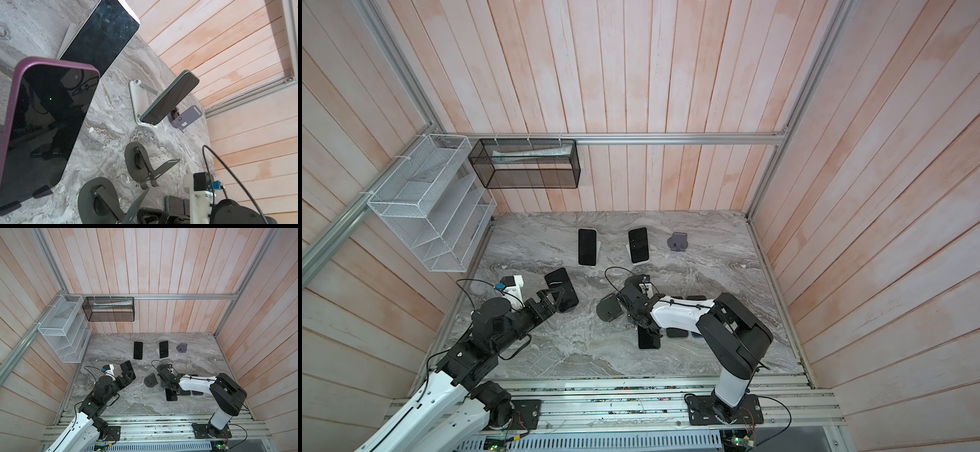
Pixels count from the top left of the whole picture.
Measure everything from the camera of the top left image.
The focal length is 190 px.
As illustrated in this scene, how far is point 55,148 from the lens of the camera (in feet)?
0.612

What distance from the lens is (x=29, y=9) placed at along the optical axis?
0.337 m

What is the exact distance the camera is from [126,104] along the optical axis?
46.0 centimetres

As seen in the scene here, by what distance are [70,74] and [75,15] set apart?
1.091 feet

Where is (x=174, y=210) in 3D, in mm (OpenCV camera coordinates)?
(61, 224, 451)

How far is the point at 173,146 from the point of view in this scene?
0.577m

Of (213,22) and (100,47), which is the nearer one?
(100,47)

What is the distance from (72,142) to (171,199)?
33.4 centimetres

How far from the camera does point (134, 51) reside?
58.2cm

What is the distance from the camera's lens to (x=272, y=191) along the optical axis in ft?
2.341

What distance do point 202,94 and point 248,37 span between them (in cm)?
27.5

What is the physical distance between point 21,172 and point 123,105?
0.966 feet

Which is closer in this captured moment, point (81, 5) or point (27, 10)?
point (27, 10)

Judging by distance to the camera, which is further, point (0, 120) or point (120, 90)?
point (120, 90)

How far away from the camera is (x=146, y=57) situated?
63.6 centimetres

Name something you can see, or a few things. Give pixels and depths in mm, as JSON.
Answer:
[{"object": "purple-cased phone", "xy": [43, 134], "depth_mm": 164}]

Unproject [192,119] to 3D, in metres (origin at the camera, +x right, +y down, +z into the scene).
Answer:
(0.132, 0.026, 0.609)

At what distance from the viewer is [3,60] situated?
27.0 centimetres
